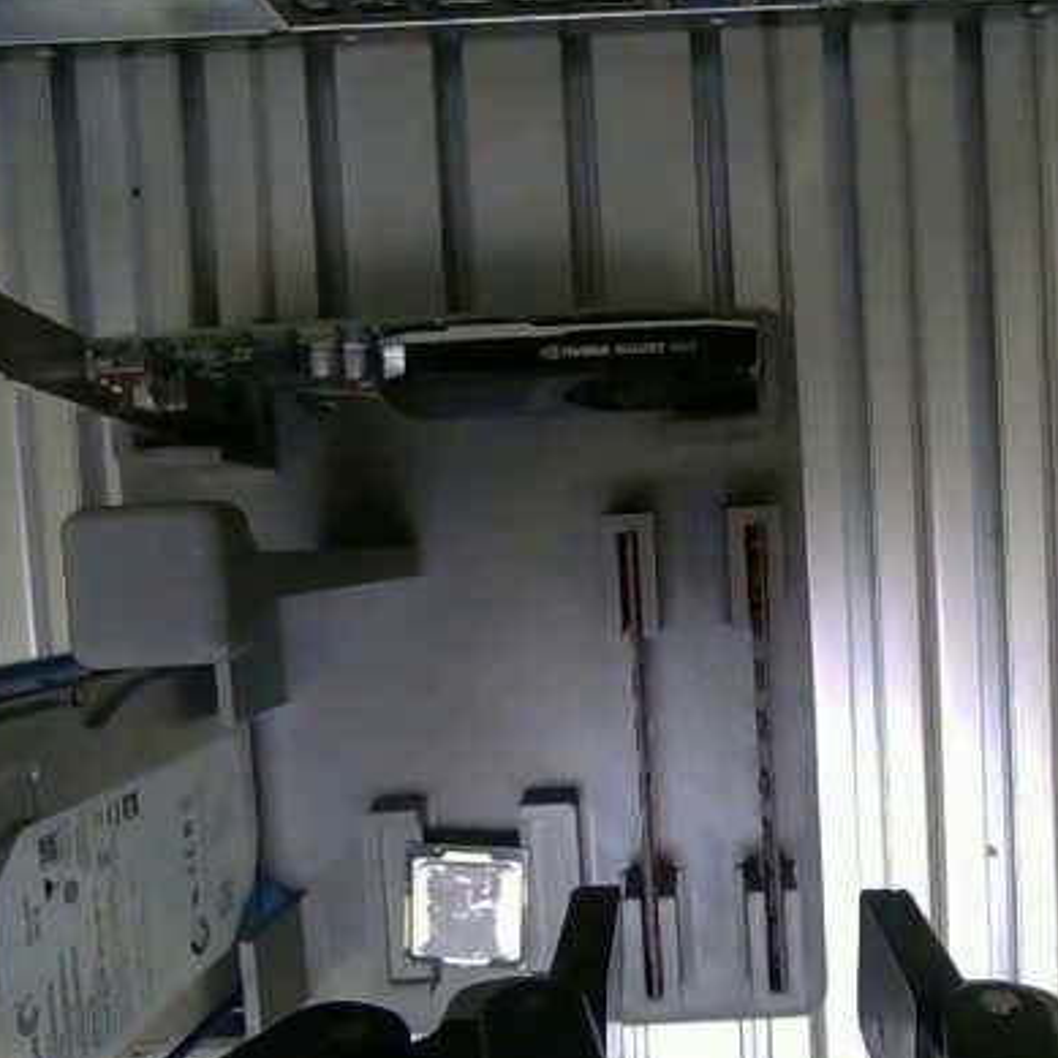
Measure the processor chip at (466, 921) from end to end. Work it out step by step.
True size ≈ 3.5 cm
Endpoints: (466, 849), (466, 964)
Size in pixels = 964 - 849 = 115 px
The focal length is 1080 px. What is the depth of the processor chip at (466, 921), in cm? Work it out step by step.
Distance from the camera = focal length · true size / size in pixels = 1080 · 3.5 / 115 = 32.9 cm
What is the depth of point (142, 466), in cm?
32.1
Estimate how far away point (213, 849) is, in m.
0.296
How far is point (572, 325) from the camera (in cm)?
24.8
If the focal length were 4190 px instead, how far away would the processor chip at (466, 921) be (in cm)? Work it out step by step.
Distance from the camera = focal length · true size / size in pixels = 4190 · 3.5 / 115 = 127.5 cm
